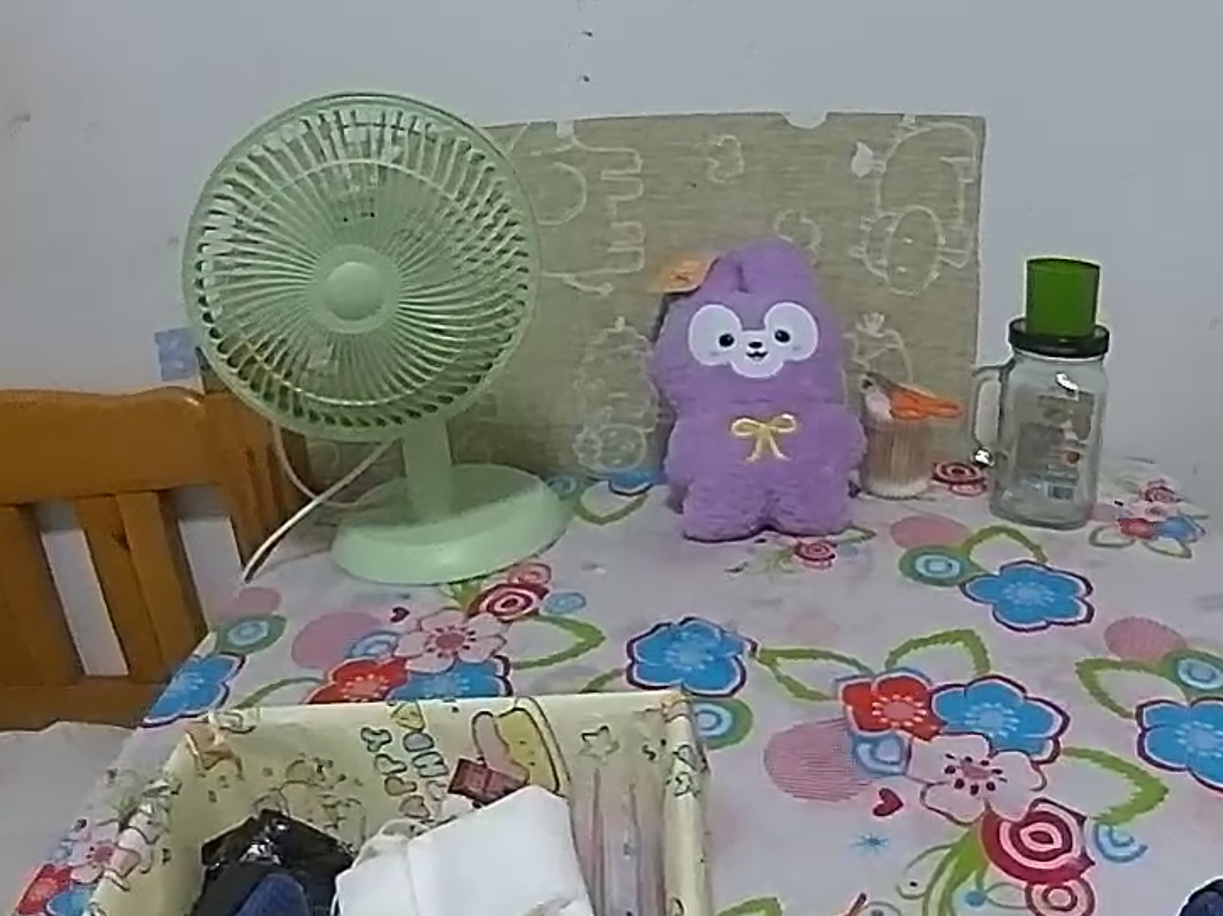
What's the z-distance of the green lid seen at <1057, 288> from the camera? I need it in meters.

0.665 m from the camera.

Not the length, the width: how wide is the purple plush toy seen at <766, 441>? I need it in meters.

That'd be about 0.127 m.

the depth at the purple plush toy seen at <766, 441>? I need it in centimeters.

70.4 cm or so.

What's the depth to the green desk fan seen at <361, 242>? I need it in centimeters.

Roughly 54.4 cm.

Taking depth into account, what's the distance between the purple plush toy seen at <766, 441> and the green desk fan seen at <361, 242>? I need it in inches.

11.8 in

